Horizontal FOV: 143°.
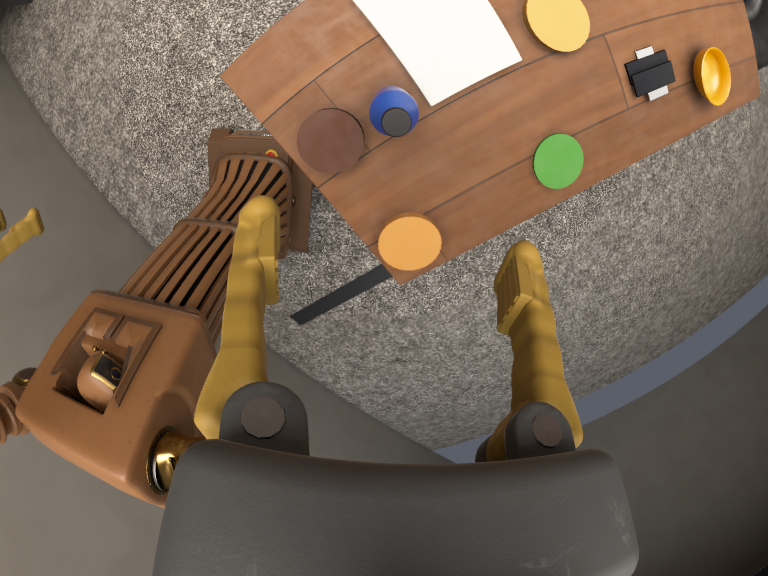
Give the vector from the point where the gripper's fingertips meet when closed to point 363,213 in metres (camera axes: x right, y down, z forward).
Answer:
(-0.040, -0.104, 0.371)

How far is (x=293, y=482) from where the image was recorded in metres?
0.036

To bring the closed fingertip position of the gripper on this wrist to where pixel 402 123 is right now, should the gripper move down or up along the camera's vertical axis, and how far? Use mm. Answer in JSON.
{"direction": "up", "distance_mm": 128}

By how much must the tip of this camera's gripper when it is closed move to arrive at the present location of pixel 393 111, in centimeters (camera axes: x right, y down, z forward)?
(0.3, -13.7, 10.9)

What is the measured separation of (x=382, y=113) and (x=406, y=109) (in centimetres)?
2.4

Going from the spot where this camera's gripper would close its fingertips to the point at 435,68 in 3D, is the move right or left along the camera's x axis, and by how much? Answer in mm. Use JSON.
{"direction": "right", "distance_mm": 66}

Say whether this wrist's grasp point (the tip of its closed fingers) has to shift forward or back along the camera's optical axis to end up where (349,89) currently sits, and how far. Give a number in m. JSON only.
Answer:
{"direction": "forward", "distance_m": 0.239}

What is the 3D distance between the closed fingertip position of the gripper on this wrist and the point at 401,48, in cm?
36.0

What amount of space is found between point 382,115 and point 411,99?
0.191 ft

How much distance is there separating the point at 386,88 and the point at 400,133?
5.00 inches

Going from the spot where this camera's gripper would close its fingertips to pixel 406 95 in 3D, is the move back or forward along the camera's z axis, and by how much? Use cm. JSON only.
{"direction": "forward", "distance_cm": 14.9}

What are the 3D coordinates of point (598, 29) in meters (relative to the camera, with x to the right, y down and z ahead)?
(0.335, -0.404, 0.272)

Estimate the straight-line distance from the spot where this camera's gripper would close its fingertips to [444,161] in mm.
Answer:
368

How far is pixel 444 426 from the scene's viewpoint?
2808 millimetres

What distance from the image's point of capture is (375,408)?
8.294ft

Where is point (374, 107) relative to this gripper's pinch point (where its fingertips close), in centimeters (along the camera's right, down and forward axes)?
(-1.5, -17.1, 15.4)

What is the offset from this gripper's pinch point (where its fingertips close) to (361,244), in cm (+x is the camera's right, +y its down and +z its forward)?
(-11.4, -19.0, 134.2)

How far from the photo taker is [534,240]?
1.449 meters

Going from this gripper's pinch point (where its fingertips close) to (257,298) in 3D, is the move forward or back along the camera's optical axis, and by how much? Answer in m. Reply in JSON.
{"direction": "back", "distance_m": 0.050}

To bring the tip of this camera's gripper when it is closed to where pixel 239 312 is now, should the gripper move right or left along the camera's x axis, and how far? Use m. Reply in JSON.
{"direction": "left", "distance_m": 0.044}
